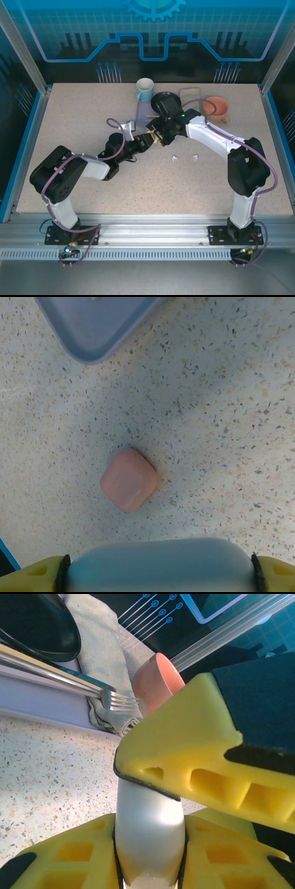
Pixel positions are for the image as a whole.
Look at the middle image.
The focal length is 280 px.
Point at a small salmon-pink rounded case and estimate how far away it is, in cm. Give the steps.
Location: (128, 479)
Edges: (110, 462), (147, 497)
Span in pixels = √((147 - 110)² + (497 - 462)²) = 51 px
True span ≈ 4.3 cm
Depth = focal length × true span / span in pixels = 280 × 4.3 / 51 = 23.6 cm
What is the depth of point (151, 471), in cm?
22.8
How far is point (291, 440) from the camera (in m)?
0.17
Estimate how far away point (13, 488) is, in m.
0.42
